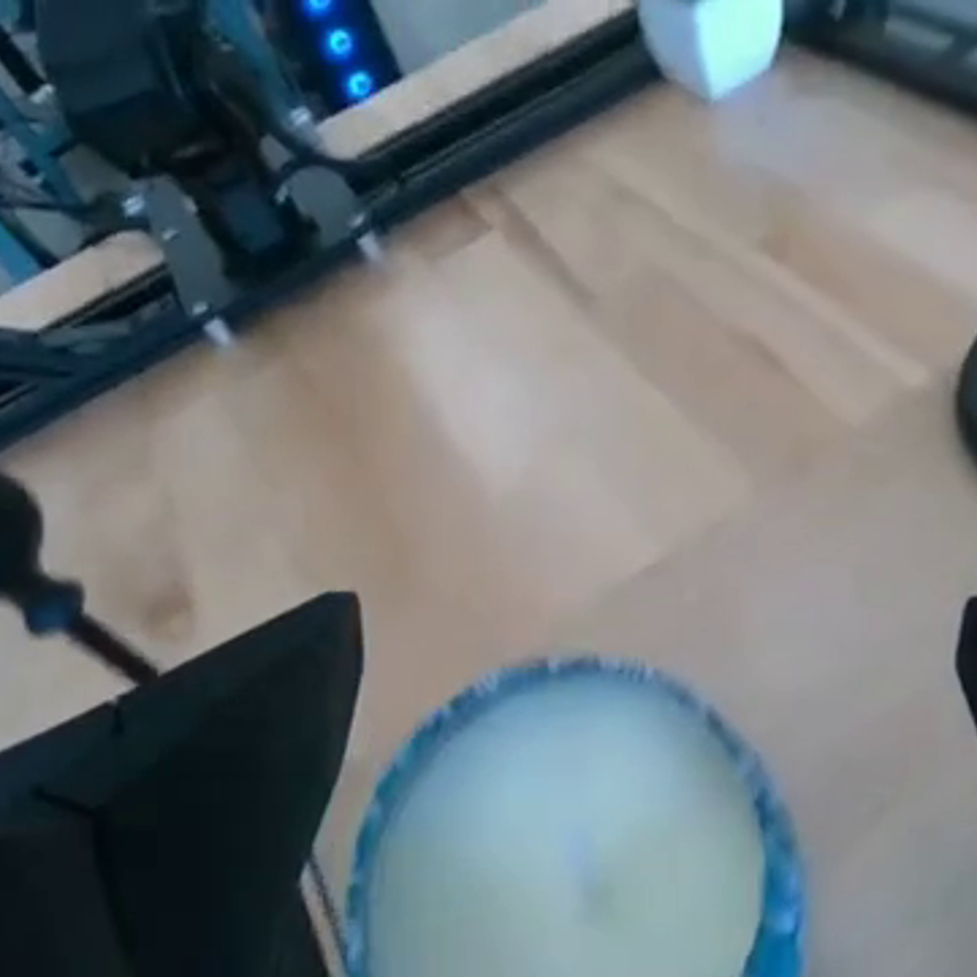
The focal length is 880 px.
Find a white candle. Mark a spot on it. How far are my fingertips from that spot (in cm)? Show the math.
Where the fingertips would meet: at (673, 633), depth ≈ 10.9 cm
White candle: at (571, 829), depth ≈ 12.1 cm
Forward = object depth − fingertip depth = 12.1 − 10.9 = 1.2 cm
Right of the fingertips ≈ -1.3 cm
Down from the fingertips ≈ 2.9 cm
Total distance = √(forward² + right² + down²) = √(1.2² + (-1.3)² + 2.9²) = 3.4 cm
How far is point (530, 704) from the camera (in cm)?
13.1
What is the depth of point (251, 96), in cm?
48.8
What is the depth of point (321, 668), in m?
0.094
